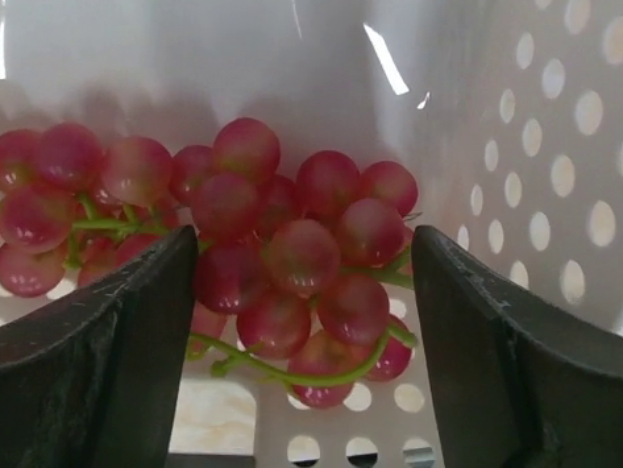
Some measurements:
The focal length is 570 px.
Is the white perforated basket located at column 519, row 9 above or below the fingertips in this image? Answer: Above.
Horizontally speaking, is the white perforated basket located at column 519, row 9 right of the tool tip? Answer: Yes.
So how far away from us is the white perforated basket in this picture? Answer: Approx. 14.5 centimeters.
